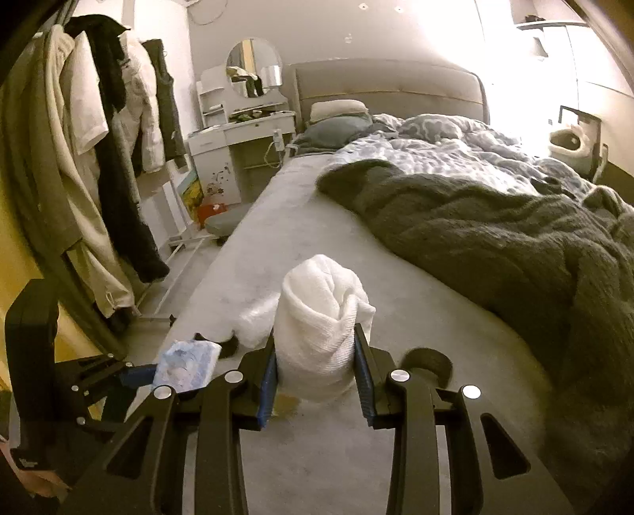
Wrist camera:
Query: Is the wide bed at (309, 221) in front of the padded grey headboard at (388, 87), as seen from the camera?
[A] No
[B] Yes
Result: B
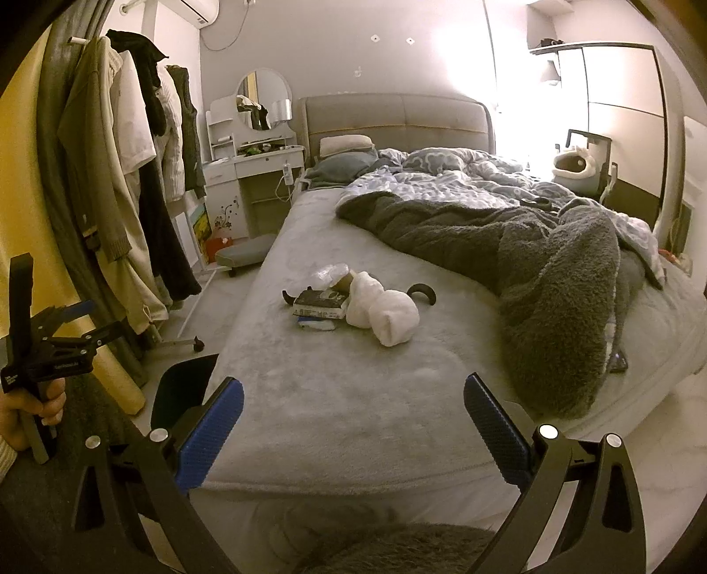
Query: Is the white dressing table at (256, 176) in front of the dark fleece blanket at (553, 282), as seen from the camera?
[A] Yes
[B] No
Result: B
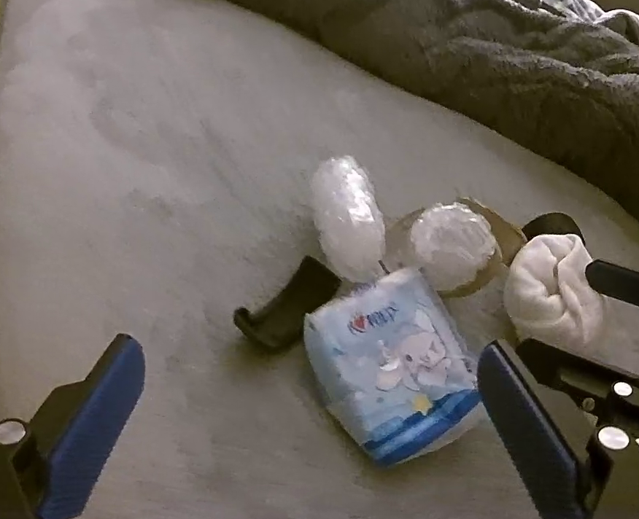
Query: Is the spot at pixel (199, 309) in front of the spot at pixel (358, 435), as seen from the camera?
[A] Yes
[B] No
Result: B
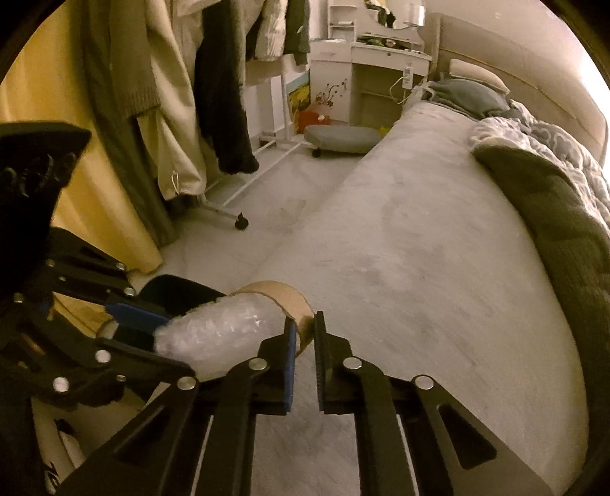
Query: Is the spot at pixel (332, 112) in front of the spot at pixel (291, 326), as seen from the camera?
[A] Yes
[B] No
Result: B
